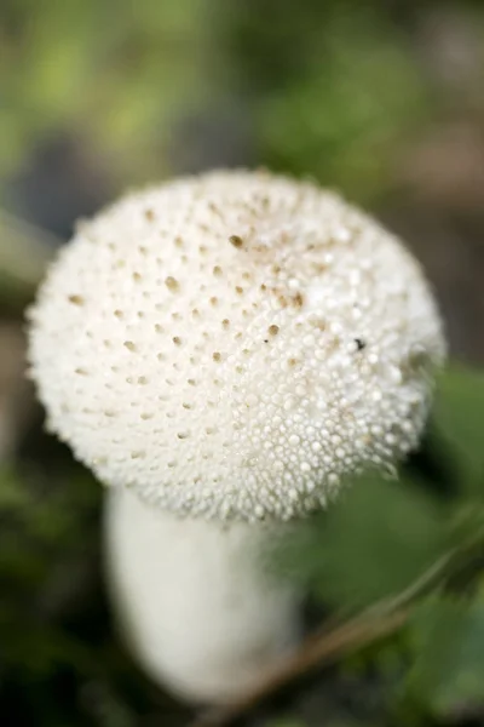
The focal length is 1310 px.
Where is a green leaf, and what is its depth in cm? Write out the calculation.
Pixel: (367, 543)
Endpoints: (289, 576), (444, 511)
Apparent size = √((444 − 289)² + (576 − 511)²) = 168 px
True size ≈ 1.5 cm
Distance = focal length × true size ÷ apparent size = 1310 × 1.5 ÷ 168 = 11.7 cm
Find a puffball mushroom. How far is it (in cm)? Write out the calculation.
Pixel: (226, 396)
Endpoints: (179, 691), (266, 175)
Apparent size = √((266 − 179)² + (691 − 175)²) = 523 px
True size ≈ 4.8 cm
Distance = focal length × true size ÷ apparent size = 1310 × 4.8 ÷ 523 = 12.0 cm
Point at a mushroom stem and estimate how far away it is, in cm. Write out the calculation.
Pixel: (197, 597)
Endpoints: (108, 496), (263, 673)
Apparent size = √((263 − 108)² + (673 − 496)²) = 235 px
True size ≈ 2.7 cm
Distance = focal length × true size ÷ apparent size = 1310 × 2.7 ÷ 235 = 15.1 cm
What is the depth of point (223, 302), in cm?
11.7
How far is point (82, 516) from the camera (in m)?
0.18
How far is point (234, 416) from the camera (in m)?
0.11
